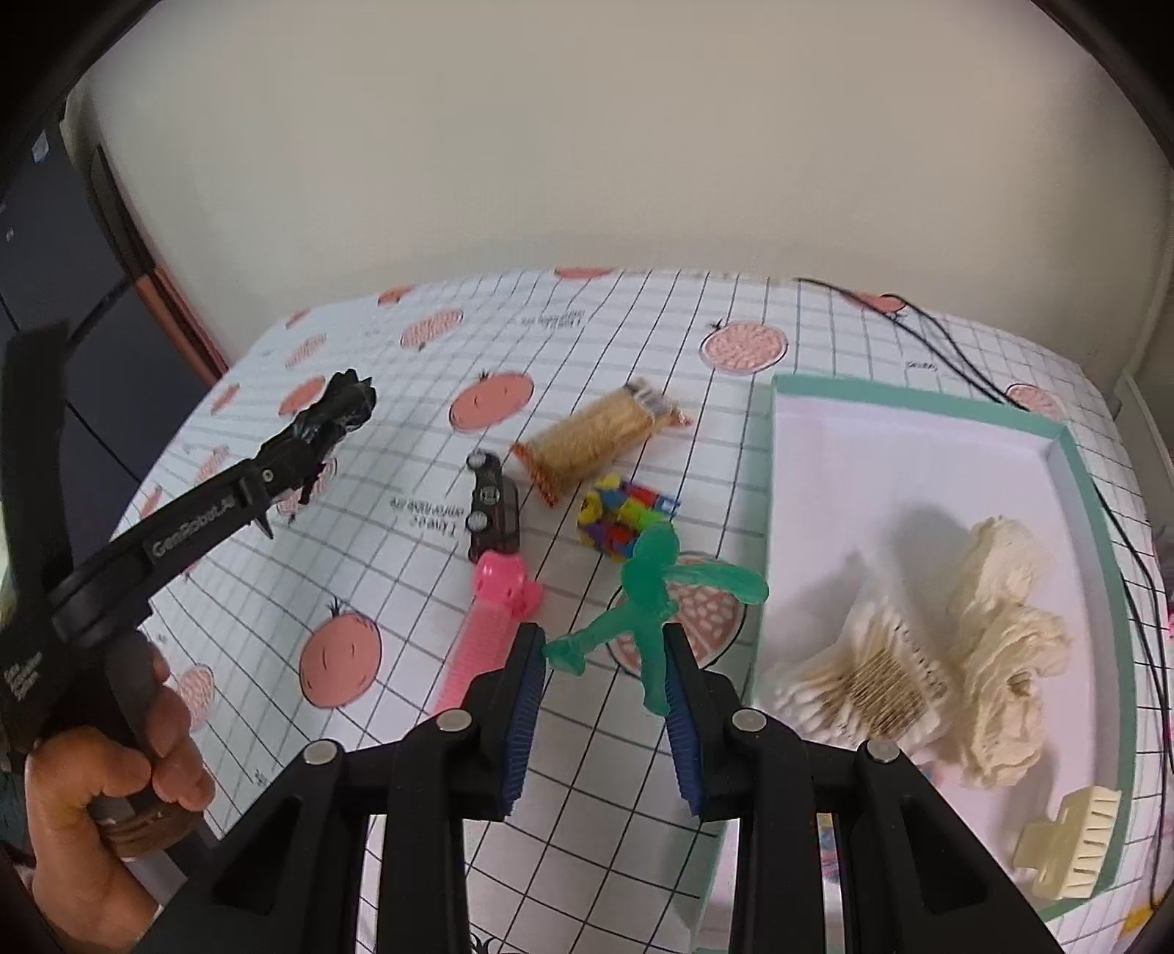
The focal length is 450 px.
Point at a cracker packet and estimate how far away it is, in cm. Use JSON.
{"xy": [594, 444], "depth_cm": 25.1}
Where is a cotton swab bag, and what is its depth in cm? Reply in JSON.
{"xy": [866, 674], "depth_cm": 14.1}
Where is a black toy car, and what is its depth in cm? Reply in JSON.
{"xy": [493, 505], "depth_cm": 23.4}
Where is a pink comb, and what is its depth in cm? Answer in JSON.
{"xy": [483, 624], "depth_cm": 19.8}
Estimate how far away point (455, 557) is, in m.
0.256
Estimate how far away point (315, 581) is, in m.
0.270
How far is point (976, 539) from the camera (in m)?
0.143
